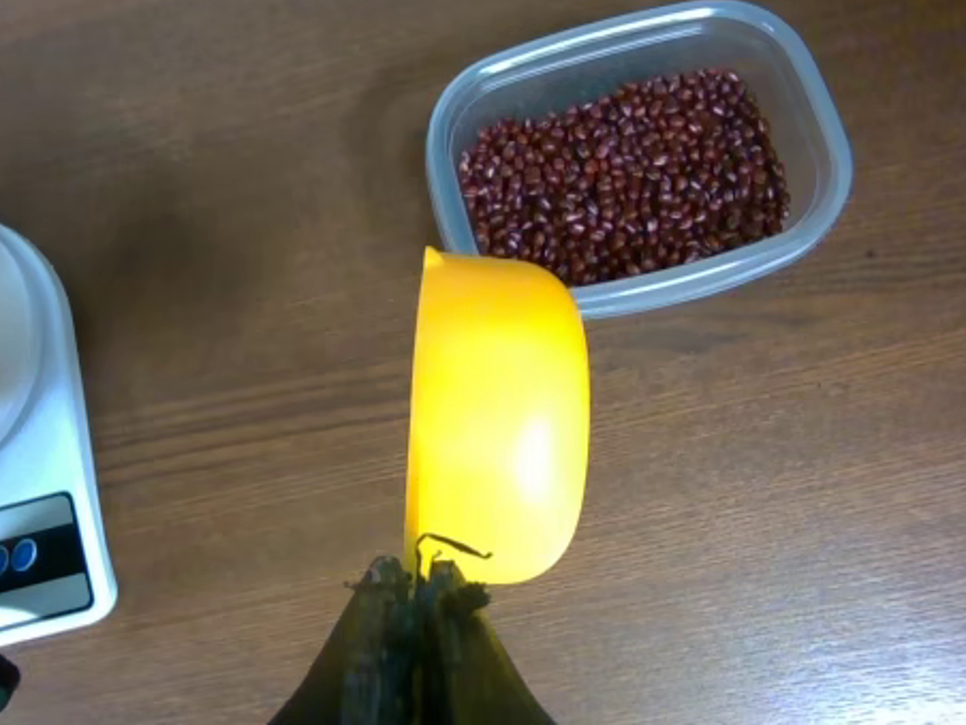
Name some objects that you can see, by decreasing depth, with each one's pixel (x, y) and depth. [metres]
red beans: [655, 174]; 0.304 m
clear plastic container: [558, 71]; 0.300 m

